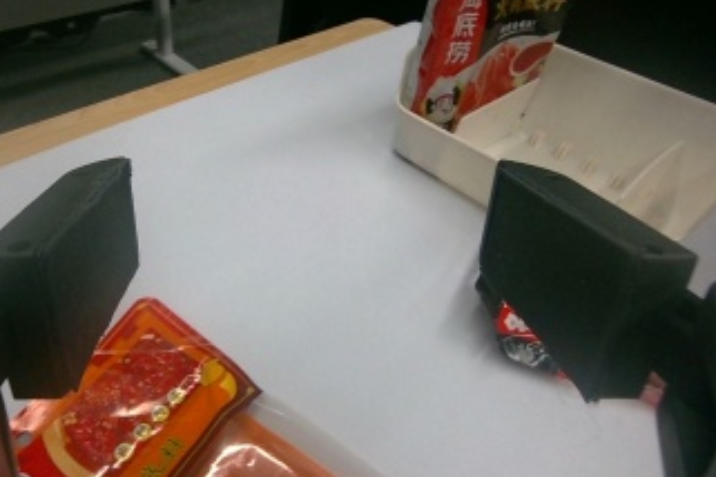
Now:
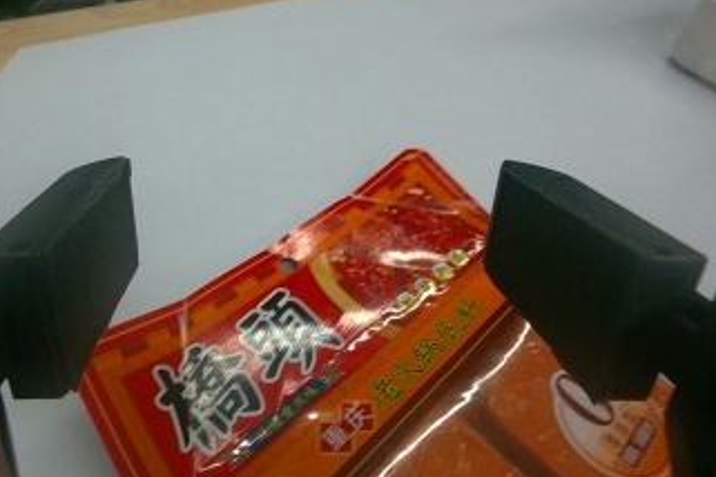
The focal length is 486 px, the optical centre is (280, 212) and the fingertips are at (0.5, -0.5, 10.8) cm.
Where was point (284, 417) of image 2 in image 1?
out of view
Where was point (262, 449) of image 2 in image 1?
out of view
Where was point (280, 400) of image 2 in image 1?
out of view
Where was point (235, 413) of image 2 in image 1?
out of view
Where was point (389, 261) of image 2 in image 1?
[114, 413]
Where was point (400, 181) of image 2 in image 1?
[133, 330]
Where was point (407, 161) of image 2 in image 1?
[139, 310]
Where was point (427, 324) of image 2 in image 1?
[135, 472]
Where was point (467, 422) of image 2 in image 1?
out of view
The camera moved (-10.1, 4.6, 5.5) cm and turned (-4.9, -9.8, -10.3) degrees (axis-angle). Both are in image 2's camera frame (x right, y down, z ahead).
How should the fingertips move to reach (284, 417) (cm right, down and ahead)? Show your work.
Same point in image 1: out of view, so can't triangulate
Estimated depth ≈ 15.6 cm
Right of the camera = (x − centre x) × depth / focal length = (284 − 280) × 15.6 / 486 = 0.1 cm
Down from the camera = (y − centre y) × depth / focal length = (417 − 212) × 15.6 / 486 = 6.6 cm
Offset = (right, down, depth) − fingertips = (0.1, 6.6, 15.6) − (0.5, -0.5, 10.8) = (-0.4, 7.1, 4.8) cm
Would the fingertips close on that exact spot? no
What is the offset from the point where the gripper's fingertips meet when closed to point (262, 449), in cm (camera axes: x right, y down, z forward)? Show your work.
Same point in image 1: out of view, so can't triangulate
Estimated depth ≈ 14.9 cm
Right of the camera = (x − centre x) × depth / focal length = (262 − 280) × 14.9 / 486 = -0.6 cm
Down from the camera = (y − centre y) × depth / focal length = (449 − 212) × 14.9 / 486 = 7.3 cm
Offset = (right, down, depth) − fingertips = (-0.6, 7.3, 14.9) − (0.5, -0.5, 10.8) = (-1.1, 7.8, 4.1) cm
Would the fingertips close on that exact spot? no
